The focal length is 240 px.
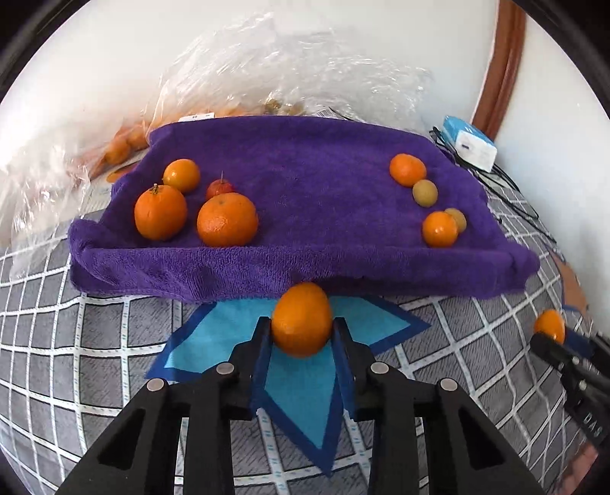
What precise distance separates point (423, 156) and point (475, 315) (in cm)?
20.7

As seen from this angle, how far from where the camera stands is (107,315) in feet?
0.386

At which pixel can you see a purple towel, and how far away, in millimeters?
(305, 183), 205 millimeters

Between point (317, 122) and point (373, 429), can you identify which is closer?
point (373, 429)

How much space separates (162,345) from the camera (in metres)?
0.114

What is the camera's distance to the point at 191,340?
4.68 inches

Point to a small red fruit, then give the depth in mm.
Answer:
[220, 187], 167 mm

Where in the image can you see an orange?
(302,324)

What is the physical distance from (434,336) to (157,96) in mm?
424

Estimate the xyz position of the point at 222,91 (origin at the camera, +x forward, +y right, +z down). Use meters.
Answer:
(0.254, -0.113, -0.248)

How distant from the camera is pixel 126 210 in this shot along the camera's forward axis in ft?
0.457

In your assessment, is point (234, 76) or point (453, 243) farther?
point (234, 76)

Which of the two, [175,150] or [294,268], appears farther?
[175,150]

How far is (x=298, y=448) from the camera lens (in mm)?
90

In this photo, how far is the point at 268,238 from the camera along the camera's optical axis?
0.530 ft

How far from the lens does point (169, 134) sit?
201 mm

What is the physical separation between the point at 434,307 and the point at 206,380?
0.489ft

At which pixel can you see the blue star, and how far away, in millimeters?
(305,381), 114 millimeters

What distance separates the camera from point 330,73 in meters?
0.261

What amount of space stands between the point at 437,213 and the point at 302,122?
0.181m

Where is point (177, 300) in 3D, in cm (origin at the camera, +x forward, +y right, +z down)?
(13.1, -7.8, 2.3)
